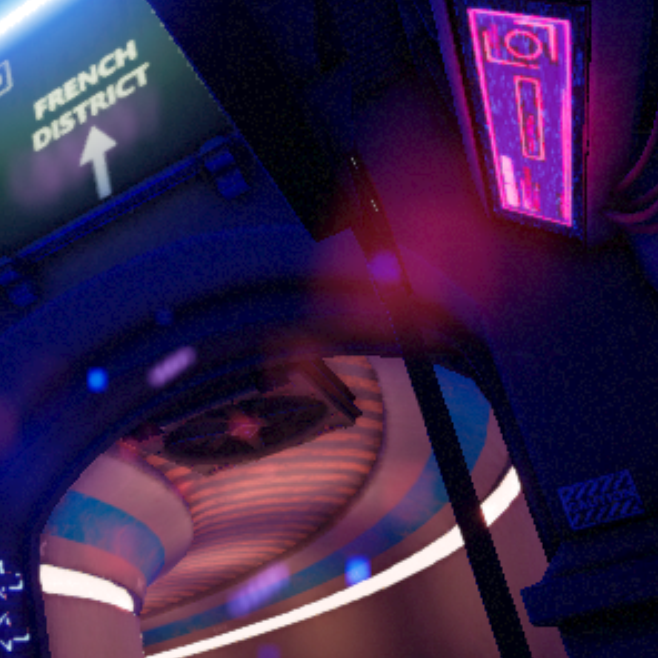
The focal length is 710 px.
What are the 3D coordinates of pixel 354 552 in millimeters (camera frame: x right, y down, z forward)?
(1394, 12740, 39501)

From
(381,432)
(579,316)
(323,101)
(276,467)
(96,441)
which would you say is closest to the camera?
(323,101)

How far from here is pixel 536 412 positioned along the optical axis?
10819mm

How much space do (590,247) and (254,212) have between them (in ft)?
18.6

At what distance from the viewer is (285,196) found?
145 inches

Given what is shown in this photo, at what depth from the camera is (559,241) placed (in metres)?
11.5

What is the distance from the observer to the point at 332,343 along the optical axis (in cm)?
1746

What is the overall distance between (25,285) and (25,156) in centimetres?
290

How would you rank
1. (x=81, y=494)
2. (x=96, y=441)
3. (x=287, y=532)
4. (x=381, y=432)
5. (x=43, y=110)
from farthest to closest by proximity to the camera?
1. (x=287, y=532)
2. (x=381, y=432)
3. (x=81, y=494)
4. (x=96, y=441)
5. (x=43, y=110)

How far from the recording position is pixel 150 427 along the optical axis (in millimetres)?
19267

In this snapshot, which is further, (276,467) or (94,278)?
(276,467)

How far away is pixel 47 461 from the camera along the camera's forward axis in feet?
58.5

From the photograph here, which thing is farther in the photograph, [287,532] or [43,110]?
[287,532]

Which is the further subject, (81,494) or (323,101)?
(81,494)

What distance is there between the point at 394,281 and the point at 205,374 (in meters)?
12.7

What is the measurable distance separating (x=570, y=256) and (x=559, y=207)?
1004mm

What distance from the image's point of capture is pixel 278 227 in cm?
1345

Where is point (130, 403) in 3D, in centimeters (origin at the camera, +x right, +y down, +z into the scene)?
(-530, 198, 1825)

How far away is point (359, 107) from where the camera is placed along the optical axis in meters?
13.8

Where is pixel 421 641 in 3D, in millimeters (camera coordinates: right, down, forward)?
(4722, 16108, 35553)

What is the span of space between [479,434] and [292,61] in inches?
791

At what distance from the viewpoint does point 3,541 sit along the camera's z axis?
56.9ft

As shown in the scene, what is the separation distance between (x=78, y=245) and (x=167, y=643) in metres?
47.9
